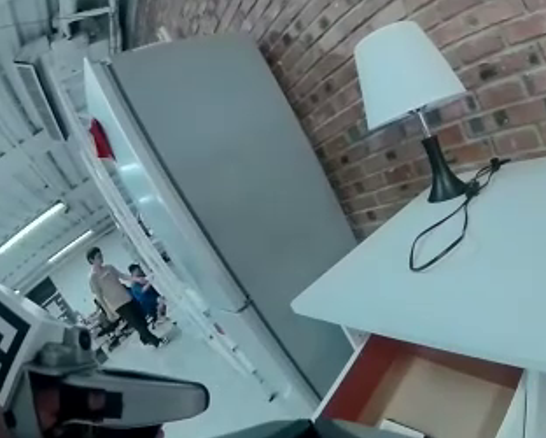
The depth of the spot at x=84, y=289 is 196.8 in.
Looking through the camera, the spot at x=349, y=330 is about 17.3 in away.
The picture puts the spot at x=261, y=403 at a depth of 51.3 in.
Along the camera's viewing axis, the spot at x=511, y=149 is 20.3 in out.
